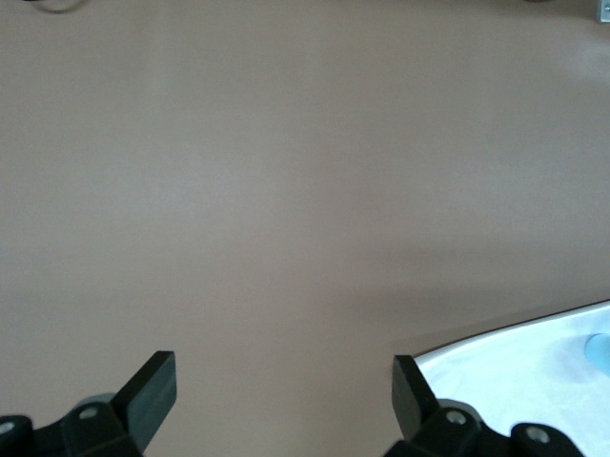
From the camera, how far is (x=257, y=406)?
24.10 inches

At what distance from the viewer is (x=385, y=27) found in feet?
1.91

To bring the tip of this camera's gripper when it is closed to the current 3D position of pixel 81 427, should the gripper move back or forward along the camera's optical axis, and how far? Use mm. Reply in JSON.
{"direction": "back", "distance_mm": 65}

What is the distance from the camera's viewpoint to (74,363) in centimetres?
61.1

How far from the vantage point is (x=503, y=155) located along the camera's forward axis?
59.0cm

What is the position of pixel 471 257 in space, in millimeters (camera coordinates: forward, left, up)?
(598, -266, -41)

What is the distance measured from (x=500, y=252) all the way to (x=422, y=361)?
0.22 metres

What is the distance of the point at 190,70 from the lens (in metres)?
0.59

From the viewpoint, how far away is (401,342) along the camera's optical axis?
1.988ft

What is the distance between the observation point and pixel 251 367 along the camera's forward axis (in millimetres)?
609

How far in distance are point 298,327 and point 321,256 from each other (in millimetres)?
124

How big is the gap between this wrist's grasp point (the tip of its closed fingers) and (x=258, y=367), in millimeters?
479

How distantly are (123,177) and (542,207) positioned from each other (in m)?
0.68

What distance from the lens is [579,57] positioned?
0.58 m

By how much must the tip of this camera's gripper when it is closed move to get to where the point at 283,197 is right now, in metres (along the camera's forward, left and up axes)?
(0.432, 0.029, 0.119)

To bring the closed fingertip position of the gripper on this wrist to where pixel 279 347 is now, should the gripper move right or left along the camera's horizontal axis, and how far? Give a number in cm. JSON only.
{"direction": "left", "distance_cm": 3.6}

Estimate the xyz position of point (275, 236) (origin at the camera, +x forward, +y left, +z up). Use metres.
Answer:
(0.599, 0.052, -0.006)

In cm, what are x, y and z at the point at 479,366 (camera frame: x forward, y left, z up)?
(59.9, -28.1, -21.8)

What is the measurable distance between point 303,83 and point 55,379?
25.10 inches

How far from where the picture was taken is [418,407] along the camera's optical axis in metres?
0.11

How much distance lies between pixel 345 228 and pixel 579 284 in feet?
1.29

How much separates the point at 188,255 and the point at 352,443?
0.41m
